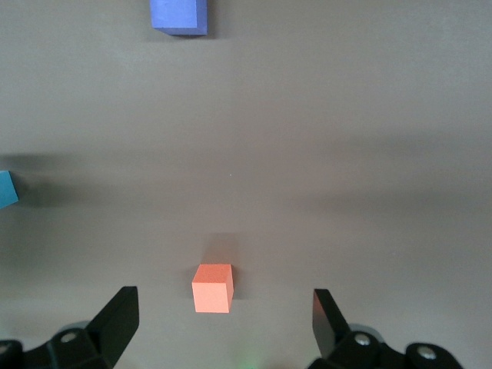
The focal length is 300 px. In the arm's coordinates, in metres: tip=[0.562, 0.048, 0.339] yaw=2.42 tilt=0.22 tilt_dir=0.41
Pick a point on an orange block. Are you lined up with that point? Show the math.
Orange block: at (211, 287)
Spot straight below the gripper: (258, 158)
Gap right in the picture ≈ -0.078 m
Gap up in the picture ≈ -0.218 m
Picture right, in the arm's axes = (cos(yaw), sin(yaw)) = (cos(2.42), sin(2.42)) = (-0.751, 0.661)
Picture up, in the arm's axes = (-sin(yaw), cos(yaw)) = (-0.661, -0.751)
Move = gap right × picture right + gap up × picture up = -0.078 × (-0.751, 0.661) + (-0.218) × (-0.661, -0.751) = (0.203, 0.112) m
New position = tip + move = (0.562, 0.048) + (0.203, 0.112) = (0.765, 0.160) m
Length of the move = √(0.203² + 0.112²) = 0.232 m
Lined up (within 0.02 m)? 0.232 ≥ 0.02, so no
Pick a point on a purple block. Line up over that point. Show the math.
Purple block: at (178, 14)
Spot straight below the gripper: (258, 158)
Gap right in the picture ≈ -0.097 m
Gap up in the picture ≈ 0.198 m
Picture right, in the arm's axes = (cos(yaw), sin(yaw)) = (cos(2.42), sin(2.42)) = (-0.751, 0.661)
Picture up, in the arm's axes = (-sin(yaw), cos(yaw)) = (-0.661, -0.751)
Move = gap right × picture right + gap up × picture up = -0.097 × (-0.751, 0.661) + 0.198 × (-0.661, -0.751) = (-0.058, -0.213) m
New position = tip + move = (0.562, 0.048) + (-0.058, -0.213) = (0.504, -0.165) m
Length of the move = √((-0.058)² + (-0.213)²) = 0.221 m
Lined up before moving (within 0.02 m)? 0.221 ≥ 0.02, so no
